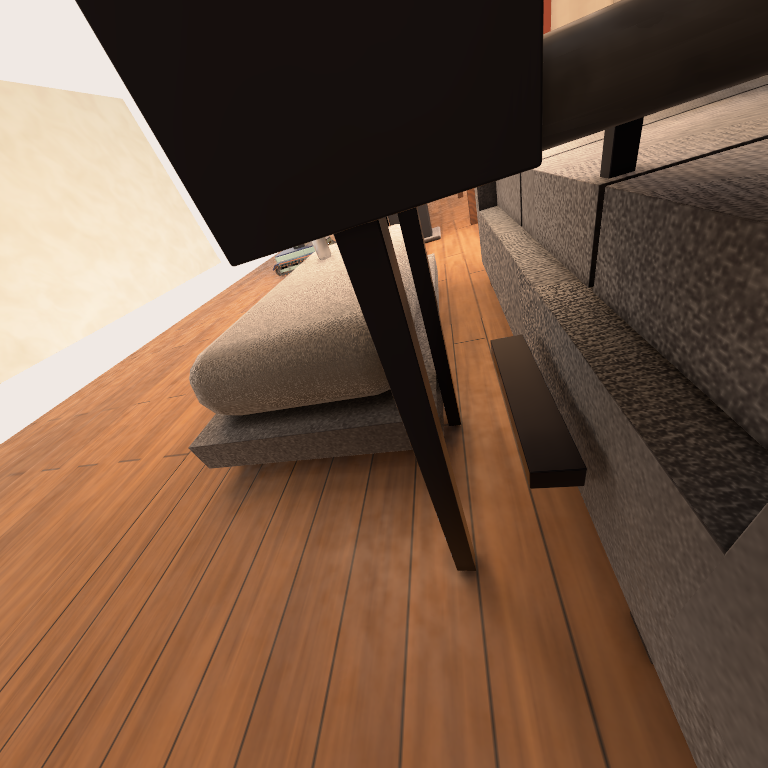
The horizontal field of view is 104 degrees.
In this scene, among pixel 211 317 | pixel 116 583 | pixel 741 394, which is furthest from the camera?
pixel 211 317

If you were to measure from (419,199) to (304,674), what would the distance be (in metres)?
0.719

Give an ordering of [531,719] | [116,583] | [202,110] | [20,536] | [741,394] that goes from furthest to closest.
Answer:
[20,536] > [116,583] > [531,719] > [741,394] > [202,110]

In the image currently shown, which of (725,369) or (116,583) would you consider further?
(116,583)

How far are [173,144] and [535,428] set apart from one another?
49.7 cm

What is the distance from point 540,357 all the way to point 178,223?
7.635 m

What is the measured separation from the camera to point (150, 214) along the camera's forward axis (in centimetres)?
542.3

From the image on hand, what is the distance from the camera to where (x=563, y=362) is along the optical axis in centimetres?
51.2

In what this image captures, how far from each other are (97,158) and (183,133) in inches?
286.20

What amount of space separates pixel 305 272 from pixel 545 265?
2.875ft

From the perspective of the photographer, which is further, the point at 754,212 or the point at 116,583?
the point at 116,583

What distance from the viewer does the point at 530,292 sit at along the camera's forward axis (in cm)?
66.2

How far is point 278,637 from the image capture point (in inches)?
22.50

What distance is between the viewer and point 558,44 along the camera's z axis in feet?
0.475

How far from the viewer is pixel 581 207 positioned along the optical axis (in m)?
0.533

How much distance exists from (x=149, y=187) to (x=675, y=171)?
7.719 meters

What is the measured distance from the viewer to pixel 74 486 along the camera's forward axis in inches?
47.68

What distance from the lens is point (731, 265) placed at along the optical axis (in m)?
0.265

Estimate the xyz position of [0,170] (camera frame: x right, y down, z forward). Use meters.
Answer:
(-4.724, -2.630, 3.647)

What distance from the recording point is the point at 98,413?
1763mm

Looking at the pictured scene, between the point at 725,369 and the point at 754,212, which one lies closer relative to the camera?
the point at 754,212

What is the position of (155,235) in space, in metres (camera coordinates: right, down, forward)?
(-4.209, -2.735, 5.453)

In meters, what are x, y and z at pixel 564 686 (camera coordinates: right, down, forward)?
(0.255, 0.428, 0.419)
